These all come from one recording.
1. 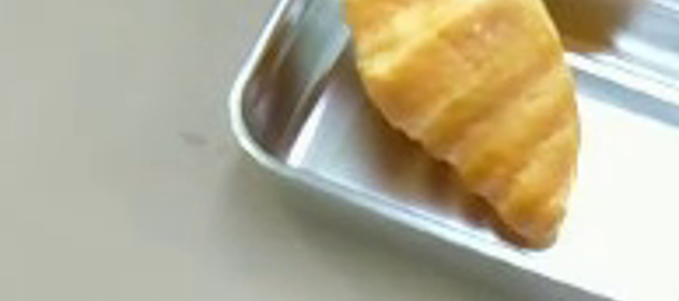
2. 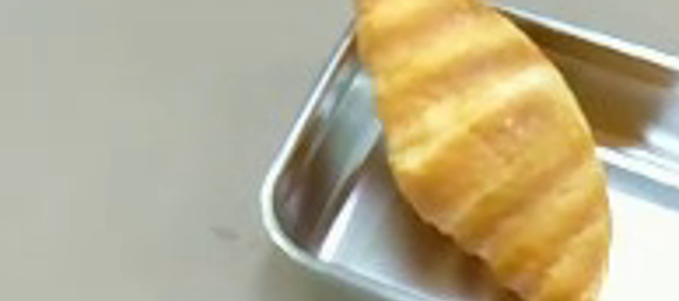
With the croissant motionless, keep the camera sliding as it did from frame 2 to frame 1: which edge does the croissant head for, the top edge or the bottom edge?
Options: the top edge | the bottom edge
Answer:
the top edge
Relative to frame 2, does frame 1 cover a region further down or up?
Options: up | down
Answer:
down
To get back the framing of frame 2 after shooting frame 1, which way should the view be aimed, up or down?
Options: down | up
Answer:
up
